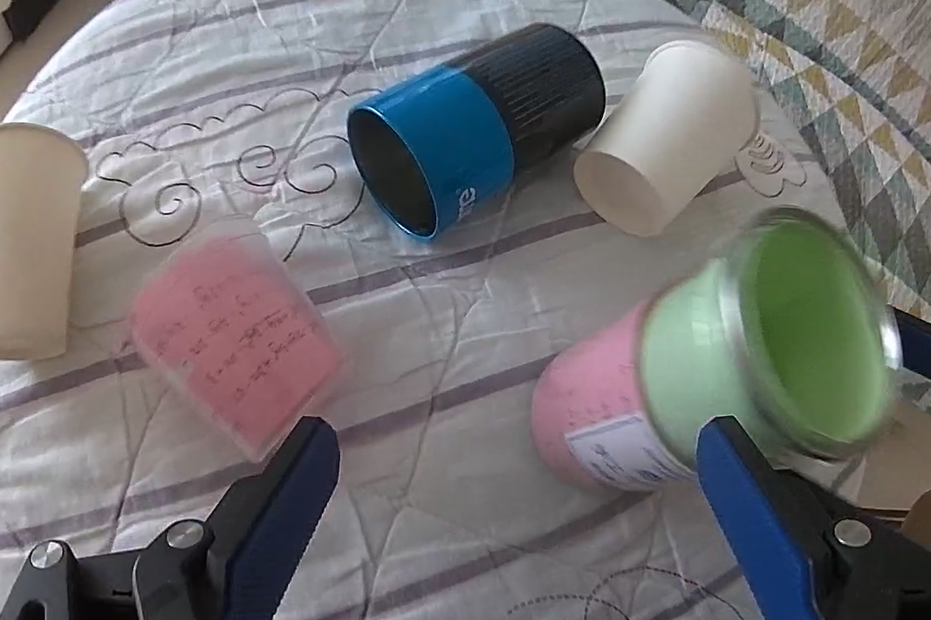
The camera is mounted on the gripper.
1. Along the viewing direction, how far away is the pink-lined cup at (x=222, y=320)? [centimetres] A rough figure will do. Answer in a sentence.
The camera is separated from the pink-lined cup at (x=222, y=320) by 15 cm.
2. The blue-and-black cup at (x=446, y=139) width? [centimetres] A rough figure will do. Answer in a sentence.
The estimated width of the blue-and-black cup at (x=446, y=139) is 6 cm.
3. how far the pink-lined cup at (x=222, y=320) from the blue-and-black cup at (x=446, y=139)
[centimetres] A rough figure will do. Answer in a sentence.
The blue-and-black cup at (x=446, y=139) lies at a distance from the pink-lined cup at (x=222, y=320) of about 10 cm.
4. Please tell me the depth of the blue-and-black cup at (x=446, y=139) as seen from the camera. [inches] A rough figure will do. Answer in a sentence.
The blue-and-black cup at (x=446, y=139) is at a depth of 8 in.
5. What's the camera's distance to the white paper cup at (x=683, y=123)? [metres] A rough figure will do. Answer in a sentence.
The range from the camera to the white paper cup at (x=683, y=123) is 0.23 m.
